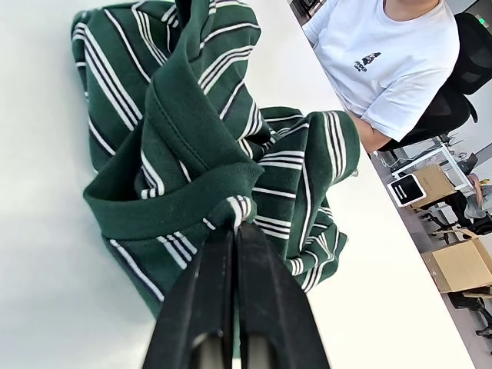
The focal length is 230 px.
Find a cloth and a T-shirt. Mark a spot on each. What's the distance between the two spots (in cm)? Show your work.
Cloth: pixel (190, 161), depth ≈ 10.5 cm
T-shirt: pixel (387, 67), depth ≈ 68.3 cm
Difference across the image ≈ 58.3 cm
Depth difference = 68.3 - 10.5 = 57.8 cm
Distance = √(difference across the image² + depth difference²) = √(58.3² + 57.8²) = 82.1 cm
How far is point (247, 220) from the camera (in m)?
0.097
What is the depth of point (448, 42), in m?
0.615
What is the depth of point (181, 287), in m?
0.063
